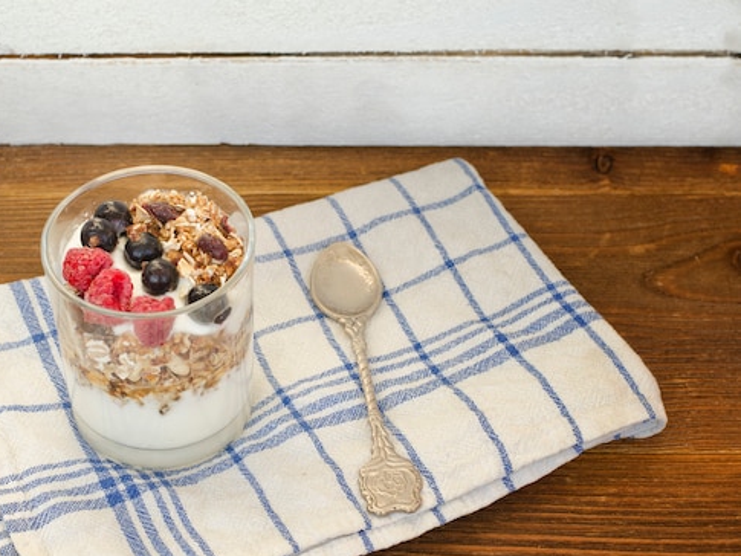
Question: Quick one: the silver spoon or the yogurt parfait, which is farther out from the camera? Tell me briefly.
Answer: the silver spoon

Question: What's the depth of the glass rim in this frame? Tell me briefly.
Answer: Looks like 665 mm.

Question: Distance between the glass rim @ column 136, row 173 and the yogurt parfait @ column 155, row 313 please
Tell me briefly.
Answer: Estimated: 89 mm.

